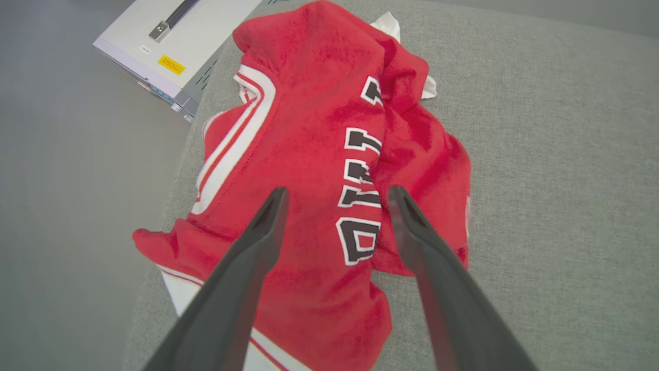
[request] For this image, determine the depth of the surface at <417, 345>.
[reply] Approx. 0.155 m
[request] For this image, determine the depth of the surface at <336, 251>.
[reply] Approx. 0.129 m
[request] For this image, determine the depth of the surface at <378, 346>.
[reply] Approx. 0.137 m
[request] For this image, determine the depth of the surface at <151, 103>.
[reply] Approx. 0.625 m
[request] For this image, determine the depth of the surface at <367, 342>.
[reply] Approx. 0.136 m
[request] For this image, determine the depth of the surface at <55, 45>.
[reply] Approx. 0.701 m
